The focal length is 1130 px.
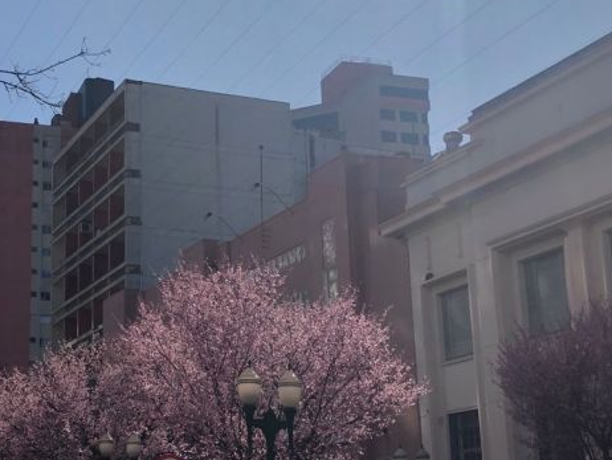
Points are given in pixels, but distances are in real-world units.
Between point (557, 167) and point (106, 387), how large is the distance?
16196mm

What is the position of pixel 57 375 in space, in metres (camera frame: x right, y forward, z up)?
(-8.69, 38.90, -5.11)

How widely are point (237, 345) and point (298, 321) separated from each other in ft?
8.45

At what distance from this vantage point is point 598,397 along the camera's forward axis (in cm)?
2404

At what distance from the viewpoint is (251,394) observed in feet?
62.3

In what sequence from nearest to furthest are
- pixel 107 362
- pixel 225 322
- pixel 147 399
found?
pixel 225 322, pixel 147 399, pixel 107 362

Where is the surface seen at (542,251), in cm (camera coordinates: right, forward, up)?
(654, 3231, -61)

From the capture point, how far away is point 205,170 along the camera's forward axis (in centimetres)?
6408

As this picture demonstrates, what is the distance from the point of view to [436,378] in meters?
35.6

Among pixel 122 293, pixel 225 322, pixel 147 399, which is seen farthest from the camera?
pixel 122 293

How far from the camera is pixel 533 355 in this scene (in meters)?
25.7

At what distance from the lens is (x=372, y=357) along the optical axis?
2778 cm

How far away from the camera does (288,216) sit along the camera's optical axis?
4522cm

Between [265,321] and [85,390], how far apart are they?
13.5 m

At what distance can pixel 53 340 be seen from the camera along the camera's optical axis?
7247cm

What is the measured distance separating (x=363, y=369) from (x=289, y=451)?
4655 millimetres

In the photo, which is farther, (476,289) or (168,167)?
(168,167)

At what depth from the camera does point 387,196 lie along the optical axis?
4054 cm

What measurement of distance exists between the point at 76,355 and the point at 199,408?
21.5 metres

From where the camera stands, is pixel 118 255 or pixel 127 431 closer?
pixel 127 431

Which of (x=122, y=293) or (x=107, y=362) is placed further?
(x=122, y=293)

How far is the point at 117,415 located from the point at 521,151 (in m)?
15.0

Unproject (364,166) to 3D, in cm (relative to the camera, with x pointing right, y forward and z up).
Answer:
(209, 4132, 228)
